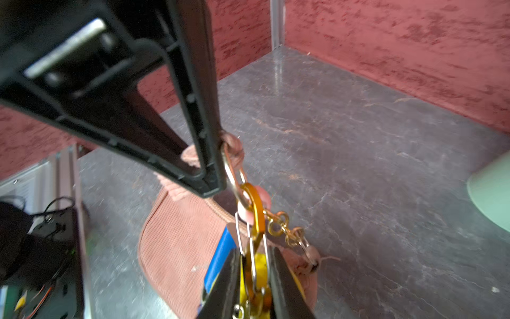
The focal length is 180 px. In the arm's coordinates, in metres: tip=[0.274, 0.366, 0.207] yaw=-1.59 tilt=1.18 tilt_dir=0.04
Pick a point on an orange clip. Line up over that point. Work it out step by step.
Orange clip: at (256, 209)
Where the gripper would land: (252, 258)
Error right in the picture ≈ 0.005 m
Error up in the picture ≈ 0.015 m
Picture right, in the arm's axes = (cos(yaw), sin(yaw)) = (cos(-1.59), sin(-1.59)) = (-0.019, -1.000)
Picture up, in the arm's axes = (-sin(yaw), cos(yaw)) = (1.000, -0.019)
Move = error right × picture right + error up × picture up = 0.005 × (-0.019, -1.000) + 0.015 × (1.000, -0.019) = (0.015, -0.005) m
Target = tip + move = (0.274, 0.366) + (0.015, -0.005) = (0.289, 0.361) m
Distance to move = √(0.015² + (-0.005)²) = 0.016 m
Lined up already (within 0.02 m)? 0.016 < 0.02, so yes
